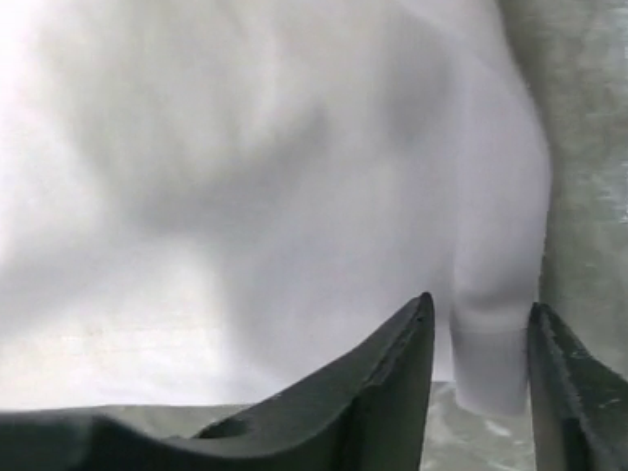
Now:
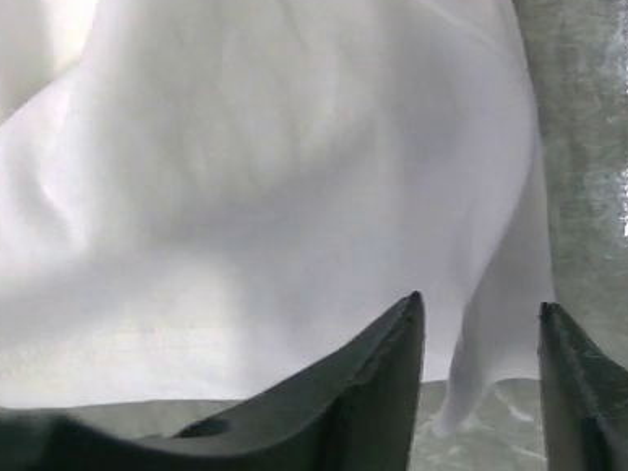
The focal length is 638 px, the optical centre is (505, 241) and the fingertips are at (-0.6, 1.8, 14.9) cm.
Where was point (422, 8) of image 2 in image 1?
out of view
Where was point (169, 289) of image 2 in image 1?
[114, 290]
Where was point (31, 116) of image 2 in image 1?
out of view
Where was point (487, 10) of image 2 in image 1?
out of view
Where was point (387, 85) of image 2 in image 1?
[340, 76]
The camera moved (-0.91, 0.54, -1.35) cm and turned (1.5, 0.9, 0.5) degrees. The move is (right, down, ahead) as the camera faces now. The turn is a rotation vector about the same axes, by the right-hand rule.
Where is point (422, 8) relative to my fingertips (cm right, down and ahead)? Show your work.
In image 1: out of view, so can't triangulate
Depth by eye ≈ 13.4 cm
Right of the camera = (x - centre x) * depth / focal length = (422 - 505) * 13.4 / 638 = -1.7 cm
Down from the camera = (y - centre y) * depth / focal length = (8 - 241) * 13.4 / 638 = -4.9 cm
From the fingertips = (right, down, depth) - fingertips = (-1.7, -4.9, 13.4) - (-0.6, 1.8, 14.9) = (-1.1, -6.7, -1.5) cm
Between the fingers? no
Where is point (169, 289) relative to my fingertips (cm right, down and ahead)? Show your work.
In image 1: (114, 290)
Lens distortion: small
Corrected for the turn = (114, 290) rotated by (-1.5, -0.9, -0.5) degrees = (100, 311)
Parallax in x = 100 - 169 = -69 px
Pixels from centre = 100 - 505 = -405 px
Depth = (focal length * move right - pixels from centre * move ahead) / parallax = (638 * (-0.91) - (-405) * (-1.35)) / (-69) = (-580.58 - 546.75) / (-69) = -1127.33 / (-69) = 16.3 cm
Right of the camera = (x - centre x) * depth / focal length = (169 - 505) * 16.3 / 638 = -8.6 cm
Down from the camera = (y - centre y) * depth / focal length = (289 - 241) * 16.3 / 638 = 1.2 cm
From the fingertips = (right, down, depth) - fingertips = (-8.6, 1.2, 16.3) - (-0.6, 1.8, 14.9) = (-8.0, -0.6, 1.4) cm
Between the fingers? no
